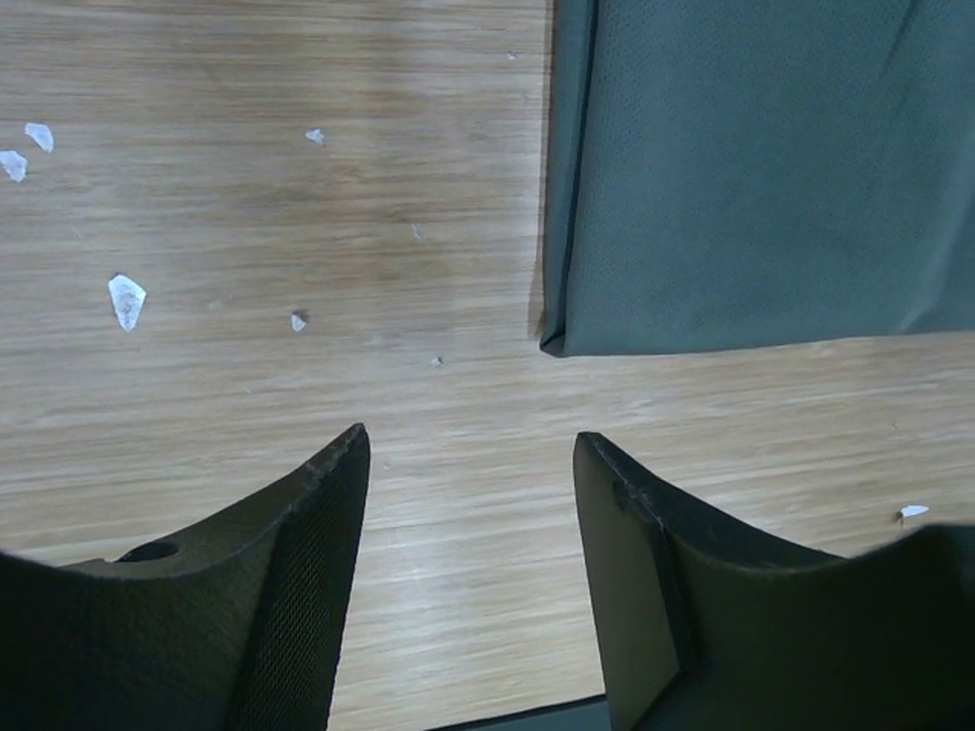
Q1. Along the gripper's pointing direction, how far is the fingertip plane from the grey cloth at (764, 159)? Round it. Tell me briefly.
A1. 4 inches from the fingertips.

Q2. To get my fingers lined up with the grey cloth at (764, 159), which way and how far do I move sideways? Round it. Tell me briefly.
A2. From here, 4 inches to the right.

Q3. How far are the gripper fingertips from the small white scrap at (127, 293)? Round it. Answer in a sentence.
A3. The fingertips are 4 inches from the small white scrap at (127, 293).

